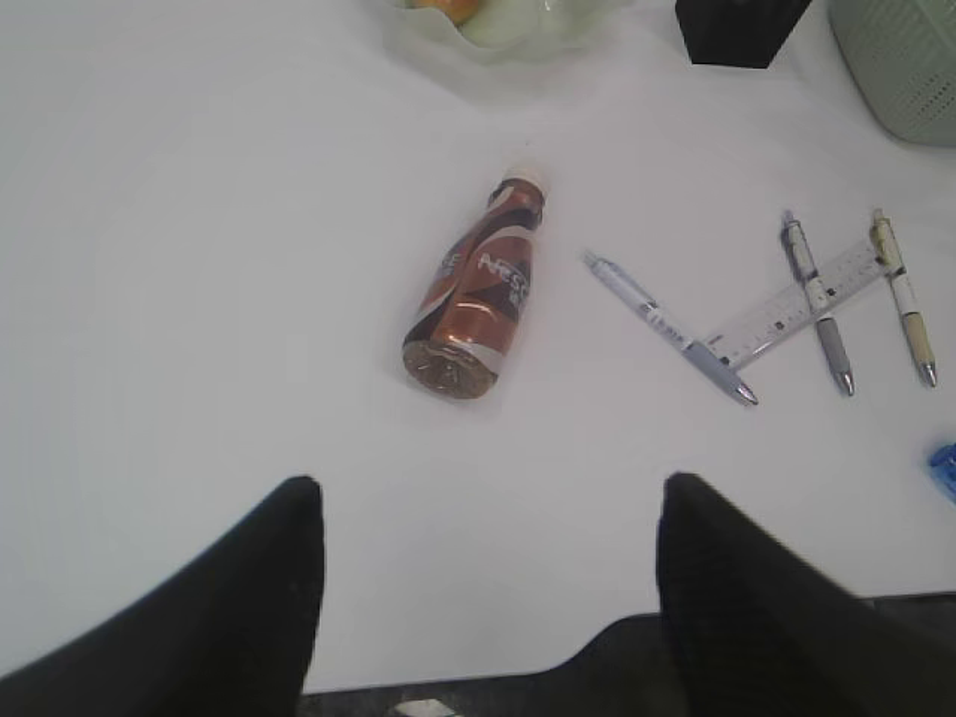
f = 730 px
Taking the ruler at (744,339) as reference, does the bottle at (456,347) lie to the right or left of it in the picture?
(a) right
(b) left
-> (b)
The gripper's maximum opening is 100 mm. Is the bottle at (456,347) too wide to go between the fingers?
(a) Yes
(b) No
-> (b)
